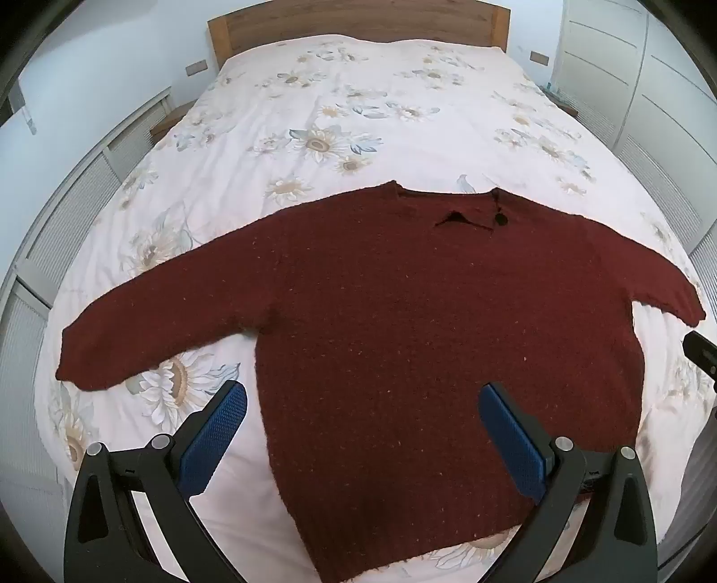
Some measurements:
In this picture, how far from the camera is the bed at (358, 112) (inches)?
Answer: Around 23.1 in.
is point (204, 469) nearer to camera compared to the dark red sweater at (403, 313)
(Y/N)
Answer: Y
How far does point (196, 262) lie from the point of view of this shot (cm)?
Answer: About 32.3 cm from the camera.
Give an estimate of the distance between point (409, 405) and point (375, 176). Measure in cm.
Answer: Around 36.0 cm, point to point.
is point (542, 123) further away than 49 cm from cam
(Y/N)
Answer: Y
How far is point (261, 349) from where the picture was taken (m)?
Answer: Maybe 0.266 m.
